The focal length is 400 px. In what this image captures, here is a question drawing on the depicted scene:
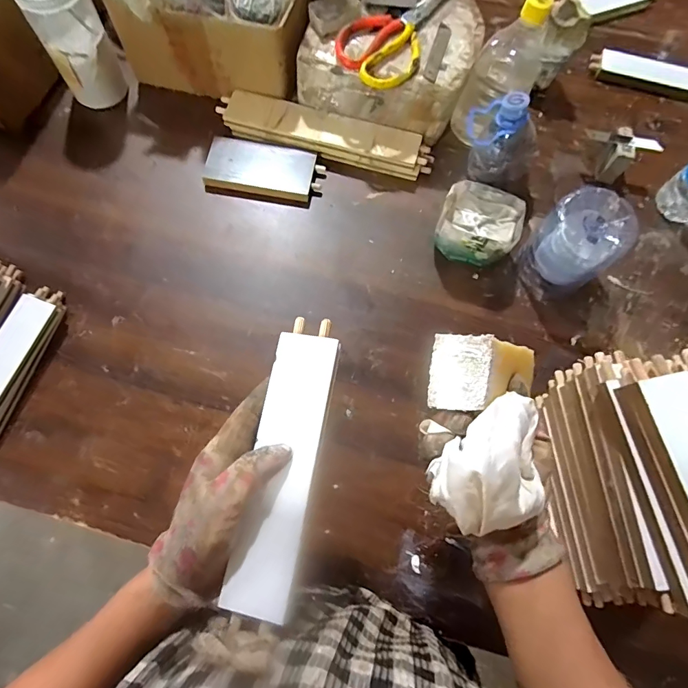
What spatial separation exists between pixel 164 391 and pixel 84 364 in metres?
0.10

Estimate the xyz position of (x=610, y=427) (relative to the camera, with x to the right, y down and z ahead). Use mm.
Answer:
(244, 78, 376)

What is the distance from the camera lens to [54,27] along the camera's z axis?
52.6 cm

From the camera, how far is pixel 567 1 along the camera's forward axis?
609mm

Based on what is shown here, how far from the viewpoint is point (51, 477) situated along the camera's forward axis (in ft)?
1.45

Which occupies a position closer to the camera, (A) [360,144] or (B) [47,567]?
(A) [360,144]

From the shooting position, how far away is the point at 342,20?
54.3 cm

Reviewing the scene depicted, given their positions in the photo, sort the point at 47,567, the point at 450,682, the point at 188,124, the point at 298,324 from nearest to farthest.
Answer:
the point at 450,682, the point at 298,324, the point at 188,124, the point at 47,567

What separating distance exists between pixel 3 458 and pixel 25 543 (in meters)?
0.89

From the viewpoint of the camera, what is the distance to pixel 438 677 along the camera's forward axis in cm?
23.4

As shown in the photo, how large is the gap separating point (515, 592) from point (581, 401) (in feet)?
0.69

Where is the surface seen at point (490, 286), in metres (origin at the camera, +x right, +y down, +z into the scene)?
(0.198, -0.076, 0.562)

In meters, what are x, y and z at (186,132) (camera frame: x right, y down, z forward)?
(-0.237, -0.315, 0.613)

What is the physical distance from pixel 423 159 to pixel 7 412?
2.071 feet

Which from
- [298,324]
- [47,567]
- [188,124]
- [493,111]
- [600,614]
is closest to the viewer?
[298,324]

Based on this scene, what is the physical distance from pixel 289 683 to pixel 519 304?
0.50 m

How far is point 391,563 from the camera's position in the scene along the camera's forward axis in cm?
44.6

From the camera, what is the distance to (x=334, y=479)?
1.551ft

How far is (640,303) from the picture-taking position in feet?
1.87

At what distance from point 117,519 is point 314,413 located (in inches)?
12.39

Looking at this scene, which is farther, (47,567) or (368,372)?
(47,567)

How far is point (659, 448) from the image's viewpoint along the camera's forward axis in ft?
1.09

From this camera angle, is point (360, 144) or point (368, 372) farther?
point (360, 144)
